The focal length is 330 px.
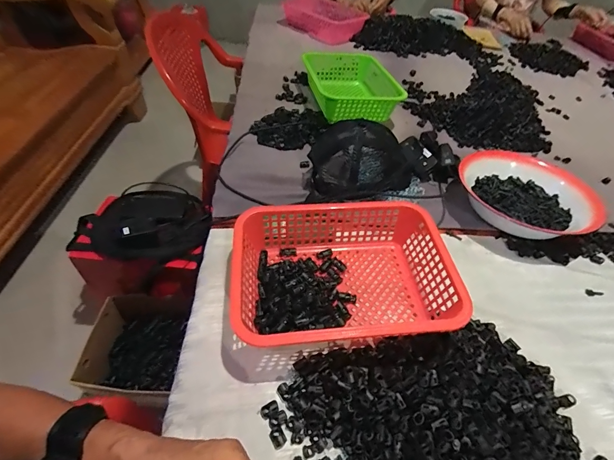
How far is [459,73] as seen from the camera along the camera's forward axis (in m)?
1.099

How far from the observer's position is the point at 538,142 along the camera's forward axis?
2.783 feet

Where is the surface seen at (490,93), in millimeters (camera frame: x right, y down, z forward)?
(512, -383, 932)

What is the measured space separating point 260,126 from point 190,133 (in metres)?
0.792

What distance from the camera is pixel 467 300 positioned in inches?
16.63

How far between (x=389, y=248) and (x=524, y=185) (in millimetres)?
358

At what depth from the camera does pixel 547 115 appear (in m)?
0.996

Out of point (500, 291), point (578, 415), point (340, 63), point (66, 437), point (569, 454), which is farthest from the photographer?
point (340, 63)

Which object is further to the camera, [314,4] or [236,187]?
[314,4]

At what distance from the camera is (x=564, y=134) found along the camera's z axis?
36.89 inches

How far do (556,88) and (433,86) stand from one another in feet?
1.588

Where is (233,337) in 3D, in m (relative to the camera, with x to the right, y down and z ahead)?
(-0.100, 0.145, 0.450)

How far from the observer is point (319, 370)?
1.391 ft

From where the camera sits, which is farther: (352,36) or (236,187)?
(352,36)

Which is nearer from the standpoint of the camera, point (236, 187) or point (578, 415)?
point (578, 415)

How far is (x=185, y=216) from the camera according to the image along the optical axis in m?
0.812

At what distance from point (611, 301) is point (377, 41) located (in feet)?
3.409

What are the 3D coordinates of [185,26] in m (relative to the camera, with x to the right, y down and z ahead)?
(-0.318, -0.533, 0.870)

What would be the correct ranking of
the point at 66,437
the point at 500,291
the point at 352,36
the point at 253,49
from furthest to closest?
the point at 352,36
the point at 253,49
the point at 500,291
the point at 66,437

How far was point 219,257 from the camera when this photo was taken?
0.527 meters

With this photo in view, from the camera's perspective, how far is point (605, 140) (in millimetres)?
976

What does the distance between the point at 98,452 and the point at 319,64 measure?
0.940 m

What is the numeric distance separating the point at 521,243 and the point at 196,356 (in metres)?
0.588
